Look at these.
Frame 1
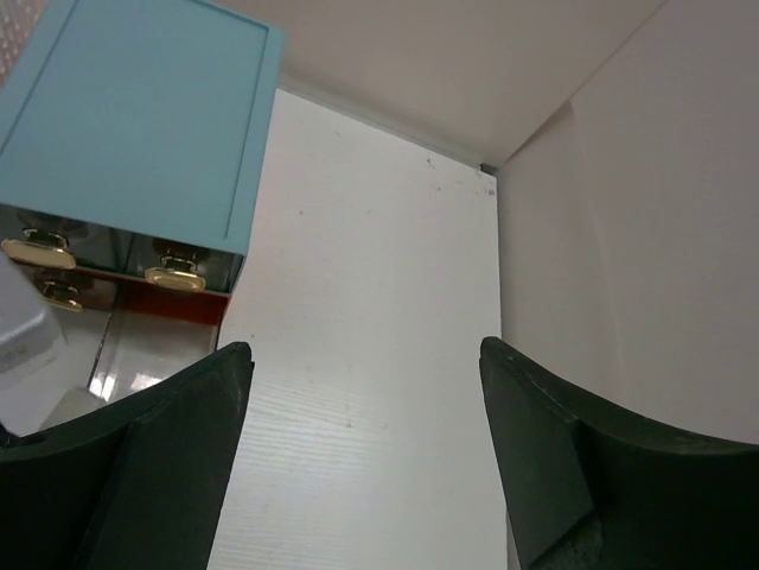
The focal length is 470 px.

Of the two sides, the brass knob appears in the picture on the left.
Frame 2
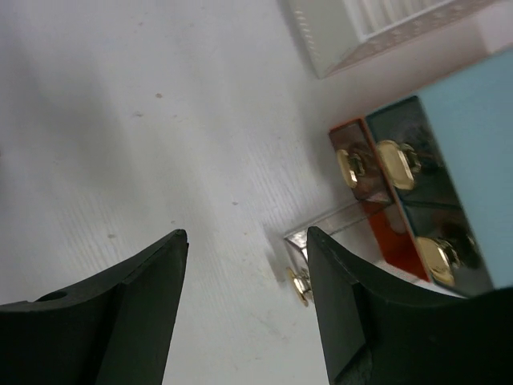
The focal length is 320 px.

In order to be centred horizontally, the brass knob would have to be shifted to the left.
